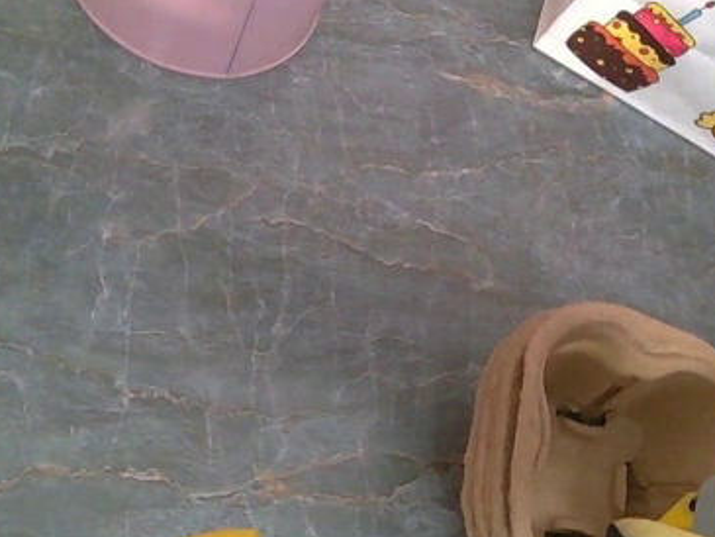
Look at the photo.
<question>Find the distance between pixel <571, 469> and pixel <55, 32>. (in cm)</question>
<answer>25.5</answer>
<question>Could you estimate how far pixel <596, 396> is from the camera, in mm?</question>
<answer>289</answer>
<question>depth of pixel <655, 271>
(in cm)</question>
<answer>36.5</answer>
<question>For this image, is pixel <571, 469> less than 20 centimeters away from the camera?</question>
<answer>no</answer>
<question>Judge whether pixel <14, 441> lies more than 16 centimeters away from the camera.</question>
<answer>yes</answer>
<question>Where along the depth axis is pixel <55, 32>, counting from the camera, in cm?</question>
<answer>30.0</answer>
